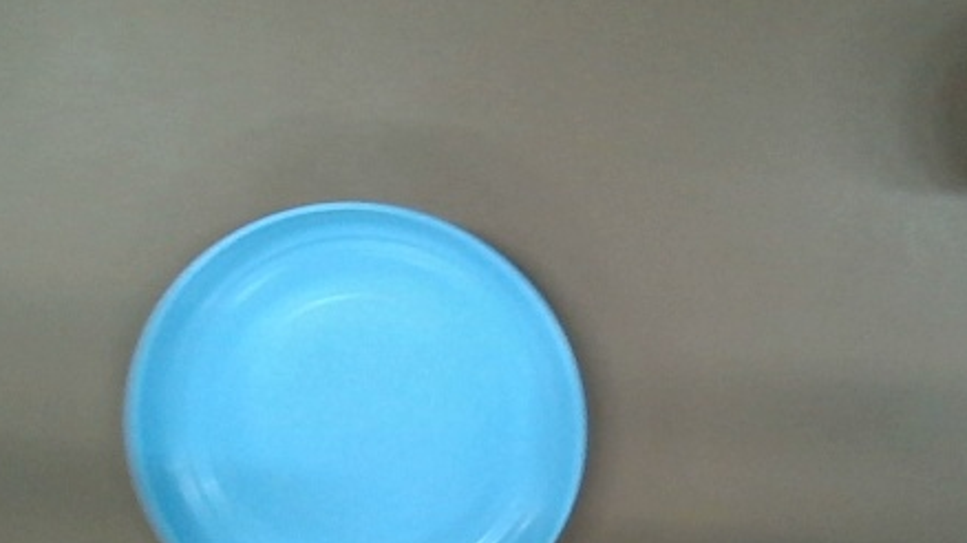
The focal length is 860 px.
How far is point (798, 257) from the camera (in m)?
0.376
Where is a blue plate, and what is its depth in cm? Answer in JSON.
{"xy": [358, 409], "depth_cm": 38.6}
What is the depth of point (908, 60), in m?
0.362
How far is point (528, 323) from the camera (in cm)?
37.0
